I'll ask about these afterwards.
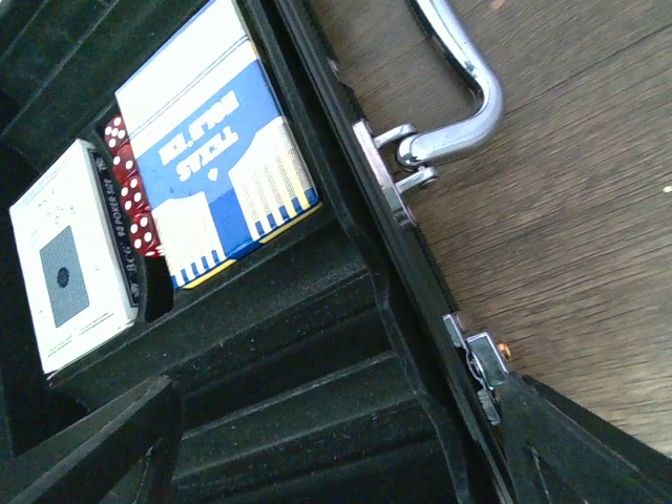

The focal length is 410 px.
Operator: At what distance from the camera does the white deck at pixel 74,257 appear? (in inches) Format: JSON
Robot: {"estimate_in": 7.1}
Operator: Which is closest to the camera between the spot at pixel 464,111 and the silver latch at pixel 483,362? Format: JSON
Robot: {"estimate": "silver latch at pixel 483,362"}
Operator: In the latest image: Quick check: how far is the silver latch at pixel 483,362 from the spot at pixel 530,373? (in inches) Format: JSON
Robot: {"estimate_in": 1.4}
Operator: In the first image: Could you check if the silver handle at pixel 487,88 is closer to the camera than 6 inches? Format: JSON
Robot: {"estimate": true}
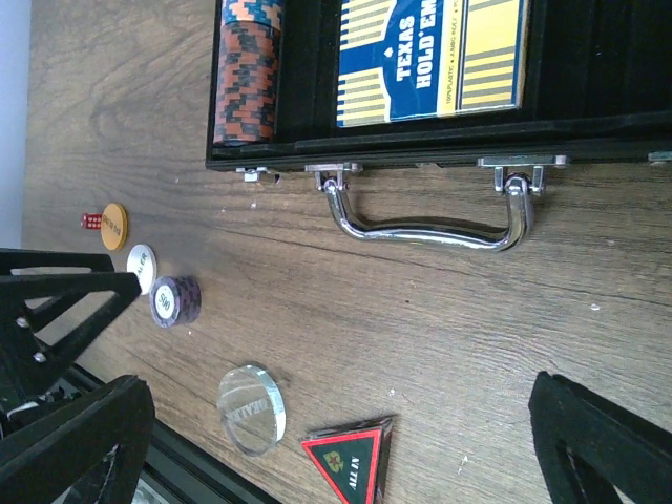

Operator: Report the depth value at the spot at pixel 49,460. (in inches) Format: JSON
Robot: {"estimate_in": 2.5}
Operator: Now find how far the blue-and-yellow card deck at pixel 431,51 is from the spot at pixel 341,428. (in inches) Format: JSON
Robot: {"estimate_in": 8.3}
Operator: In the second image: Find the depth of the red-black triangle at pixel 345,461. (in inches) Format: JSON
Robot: {"estimate_in": 9.2}
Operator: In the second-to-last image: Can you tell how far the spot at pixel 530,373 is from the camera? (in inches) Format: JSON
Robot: {"estimate_in": 4.7}
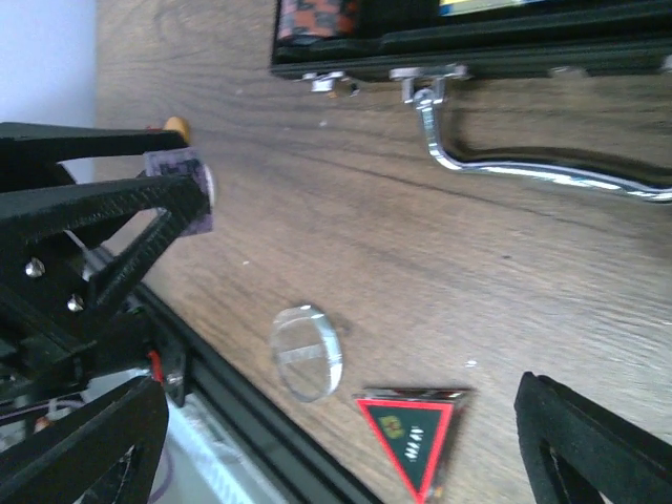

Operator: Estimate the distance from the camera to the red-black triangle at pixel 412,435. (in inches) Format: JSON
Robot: {"estimate_in": 7.9}
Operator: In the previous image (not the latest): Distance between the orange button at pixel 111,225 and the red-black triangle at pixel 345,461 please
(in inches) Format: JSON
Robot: {"estimate_in": 12.9}
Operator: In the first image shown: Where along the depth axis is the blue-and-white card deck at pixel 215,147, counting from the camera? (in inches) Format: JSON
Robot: {"estimate_in": 5.6}
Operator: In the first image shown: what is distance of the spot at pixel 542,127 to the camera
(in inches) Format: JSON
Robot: {"estimate_in": 4.8}
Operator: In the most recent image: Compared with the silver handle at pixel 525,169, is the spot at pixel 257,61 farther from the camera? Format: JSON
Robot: {"estimate": true}
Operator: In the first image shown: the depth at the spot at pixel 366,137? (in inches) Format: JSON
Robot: {"estimate_in": 4.4}
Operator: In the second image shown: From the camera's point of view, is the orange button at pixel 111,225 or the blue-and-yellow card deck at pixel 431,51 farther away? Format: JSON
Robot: {"estimate": "orange button"}
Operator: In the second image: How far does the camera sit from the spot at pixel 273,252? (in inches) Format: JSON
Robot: {"estimate_in": 11.1}
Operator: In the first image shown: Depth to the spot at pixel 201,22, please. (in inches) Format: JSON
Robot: {"estimate_in": 5.8}
